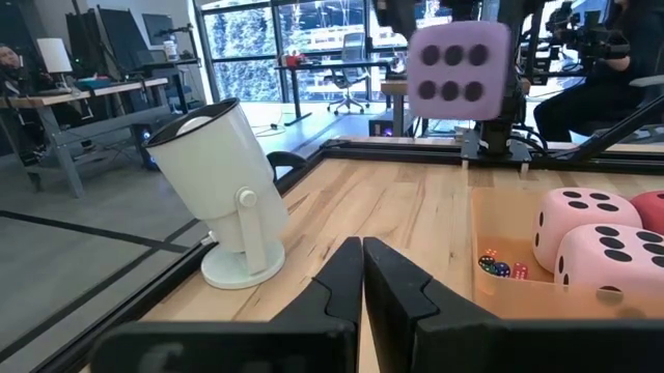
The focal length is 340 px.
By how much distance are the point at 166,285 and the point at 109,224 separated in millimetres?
2472

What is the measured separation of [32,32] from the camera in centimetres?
352.0

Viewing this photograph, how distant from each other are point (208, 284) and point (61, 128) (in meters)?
3.343

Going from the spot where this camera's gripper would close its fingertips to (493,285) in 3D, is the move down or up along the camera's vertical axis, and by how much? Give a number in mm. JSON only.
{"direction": "down", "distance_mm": 61}

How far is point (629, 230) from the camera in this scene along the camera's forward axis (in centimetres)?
29.4

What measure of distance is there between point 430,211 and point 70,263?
227.9cm

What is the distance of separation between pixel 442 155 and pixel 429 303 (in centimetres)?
67.9

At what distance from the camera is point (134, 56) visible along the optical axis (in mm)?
3482

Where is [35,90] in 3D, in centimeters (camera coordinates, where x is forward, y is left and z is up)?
(280.5, 251.7, 83.9)

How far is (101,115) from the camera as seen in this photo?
10.293 ft

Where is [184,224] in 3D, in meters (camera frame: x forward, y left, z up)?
(2.326, 1.041, -0.239)

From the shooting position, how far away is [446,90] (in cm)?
28.9

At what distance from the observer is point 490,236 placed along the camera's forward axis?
43.9cm

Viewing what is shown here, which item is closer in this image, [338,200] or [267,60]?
[338,200]

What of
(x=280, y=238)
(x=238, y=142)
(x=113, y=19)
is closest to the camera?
(x=238, y=142)

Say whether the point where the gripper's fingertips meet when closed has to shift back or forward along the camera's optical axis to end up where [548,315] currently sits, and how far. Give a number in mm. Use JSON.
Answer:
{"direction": "forward", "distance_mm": 164}

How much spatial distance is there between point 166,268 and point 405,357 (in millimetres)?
413

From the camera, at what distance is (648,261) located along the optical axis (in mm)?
255

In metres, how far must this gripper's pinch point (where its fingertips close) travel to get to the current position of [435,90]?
0.225

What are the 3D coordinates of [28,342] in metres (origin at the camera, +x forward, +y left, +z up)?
(1.428, 1.309, -0.654)

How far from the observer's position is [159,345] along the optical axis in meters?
0.035

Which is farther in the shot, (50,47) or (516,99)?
(50,47)

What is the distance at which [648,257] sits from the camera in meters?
0.260

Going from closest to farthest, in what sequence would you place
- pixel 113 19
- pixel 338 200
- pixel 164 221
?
pixel 338 200
pixel 164 221
pixel 113 19

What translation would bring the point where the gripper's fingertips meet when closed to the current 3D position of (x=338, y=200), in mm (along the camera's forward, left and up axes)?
(473, 2, 1)

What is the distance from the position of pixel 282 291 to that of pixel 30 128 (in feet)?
12.664

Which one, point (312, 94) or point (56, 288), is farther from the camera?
point (312, 94)
